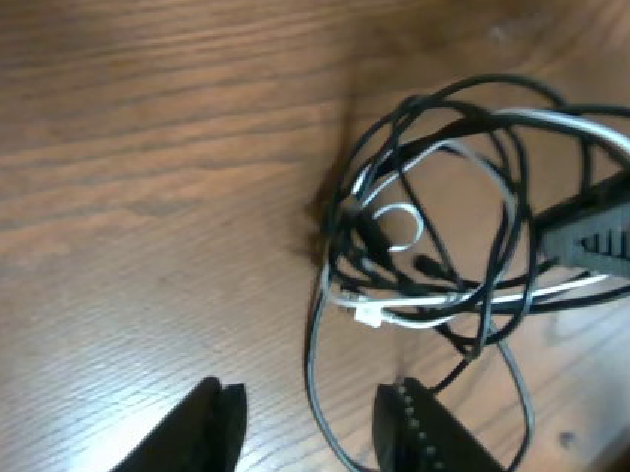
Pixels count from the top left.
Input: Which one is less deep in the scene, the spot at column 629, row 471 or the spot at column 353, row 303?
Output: The spot at column 353, row 303.
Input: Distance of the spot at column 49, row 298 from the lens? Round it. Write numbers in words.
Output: Nine inches.
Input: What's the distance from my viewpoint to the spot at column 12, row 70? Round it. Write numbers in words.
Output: Nine inches.
